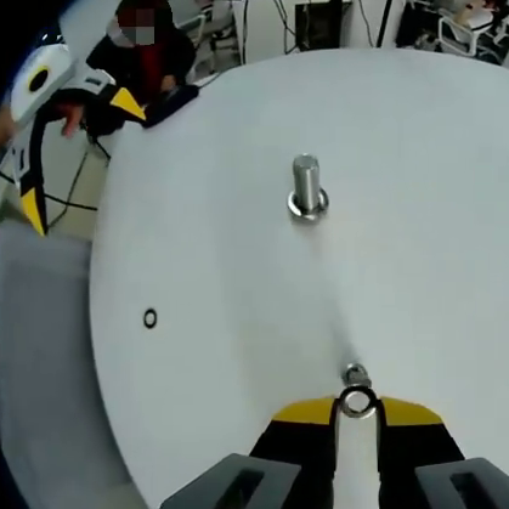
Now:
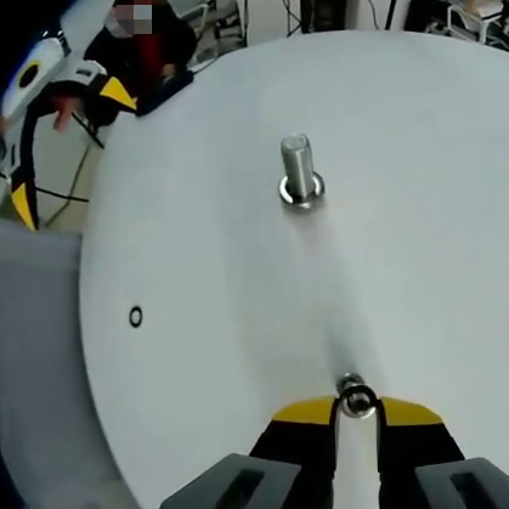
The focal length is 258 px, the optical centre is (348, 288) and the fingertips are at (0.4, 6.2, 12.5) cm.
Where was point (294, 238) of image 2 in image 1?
[300, 248]
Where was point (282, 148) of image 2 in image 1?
[294, 167]
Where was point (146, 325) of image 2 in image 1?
[160, 327]
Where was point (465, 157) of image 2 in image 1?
[454, 171]
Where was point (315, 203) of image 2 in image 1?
[320, 215]
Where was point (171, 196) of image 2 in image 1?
[182, 206]
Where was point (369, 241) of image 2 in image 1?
[368, 249]
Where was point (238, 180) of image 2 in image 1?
[247, 193]
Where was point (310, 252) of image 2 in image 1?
[314, 260]
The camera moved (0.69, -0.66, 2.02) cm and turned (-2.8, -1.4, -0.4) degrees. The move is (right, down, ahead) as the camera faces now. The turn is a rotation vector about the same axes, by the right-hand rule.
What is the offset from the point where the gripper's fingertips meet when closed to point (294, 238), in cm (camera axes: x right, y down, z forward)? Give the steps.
Match in image 1: (300, 248)
Lens distortion: too large to triangulate
Estimated depth ≈ 19.4 cm
Right of the camera = (x − centre x) × depth ÷ focal length = (294 − 348) × 19.4 ÷ 258 = -4.1 cm
Down from the camera = (y − centre y) × depth ÷ focal length = (238 − 288) × 19.4 ÷ 258 = -3.8 cm
From the fingertips = (right, down, depth) − fingertips = (-4.1, -3.8, 19.4) − (0.4, 6.2, 12.5) = (-4.5, -10.0, 6.9) cm
If I closed now, would that point be between the fingertips? no
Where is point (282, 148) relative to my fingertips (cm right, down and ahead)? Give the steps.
Match in image 1: (294, 167)
Lens distortion: too large to triangulate
Estimated depth ≈ 13.9 cm
Right of the camera ≈ -4.1 cm
Down from the camera ≈ -8.6 cm
From the fingertips = (right, down, depth) − fingertips = (-4.1, -8.6, 13.9) − (0.4, 6.2, 12.5) = (-4.5, -14.8, 1.4) cm
If I closed now, would that point be between the fingertips? no
